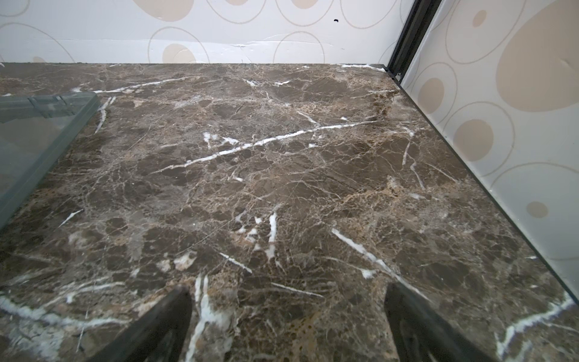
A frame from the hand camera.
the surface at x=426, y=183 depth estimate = 220 mm
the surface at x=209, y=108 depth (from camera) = 273 mm
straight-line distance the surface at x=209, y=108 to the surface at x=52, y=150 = 163 mm
